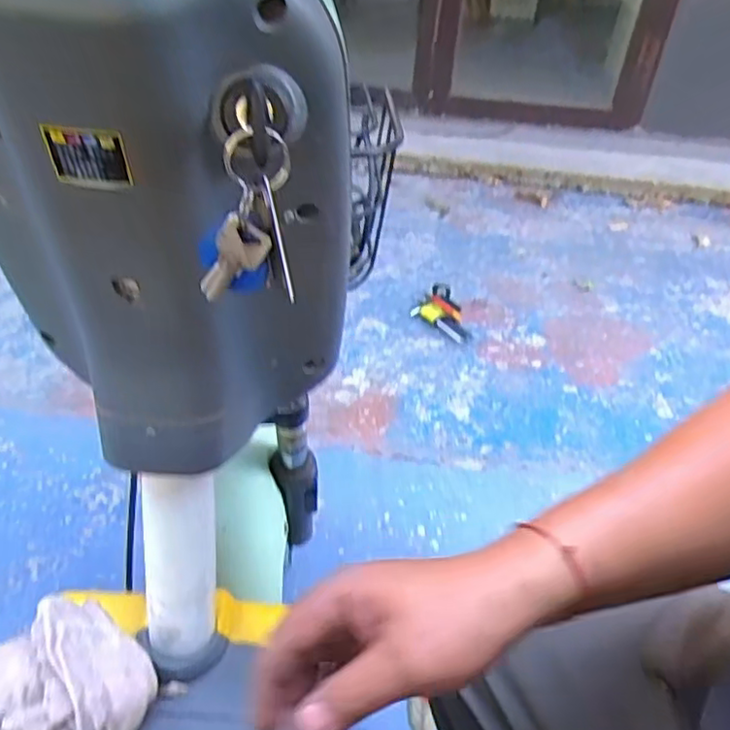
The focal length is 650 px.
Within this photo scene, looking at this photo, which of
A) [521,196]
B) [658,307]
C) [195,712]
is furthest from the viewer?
[521,196]

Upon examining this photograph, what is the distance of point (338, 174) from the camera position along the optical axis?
0.337m

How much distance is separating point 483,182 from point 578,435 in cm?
112.8

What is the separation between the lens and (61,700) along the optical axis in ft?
1.391

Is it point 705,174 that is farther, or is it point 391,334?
point 705,174

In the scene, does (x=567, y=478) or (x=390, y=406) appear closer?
(x=567, y=478)

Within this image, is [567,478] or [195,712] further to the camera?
[567,478]

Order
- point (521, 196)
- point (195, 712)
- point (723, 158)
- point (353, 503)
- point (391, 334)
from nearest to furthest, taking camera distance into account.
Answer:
point (195, 712) < point (353, 503) < point (391, 334) < point (521, 196) < point (723, 158)

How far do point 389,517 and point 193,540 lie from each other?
2.002 ft

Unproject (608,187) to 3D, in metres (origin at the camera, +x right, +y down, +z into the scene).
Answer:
(0.779, -0.568, 2.069)

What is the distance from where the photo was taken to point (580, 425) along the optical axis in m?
1.228

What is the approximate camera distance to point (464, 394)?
4.167 ft

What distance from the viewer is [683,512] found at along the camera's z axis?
14.83 inches

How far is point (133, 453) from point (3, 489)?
748 millimetres

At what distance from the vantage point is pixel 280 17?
10.26 inches

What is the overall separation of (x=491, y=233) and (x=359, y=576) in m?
1.560

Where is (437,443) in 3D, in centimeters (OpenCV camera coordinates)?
(13.2, 14.2, 117.6)

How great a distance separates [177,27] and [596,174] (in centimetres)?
212.5

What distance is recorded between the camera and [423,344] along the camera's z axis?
140.0 cm

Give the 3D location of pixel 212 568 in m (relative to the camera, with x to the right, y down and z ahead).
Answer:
(-0.114, 0.151, 0.481)

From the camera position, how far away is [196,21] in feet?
0.803

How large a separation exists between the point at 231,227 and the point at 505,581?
0.745 ft

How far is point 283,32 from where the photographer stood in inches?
10.39
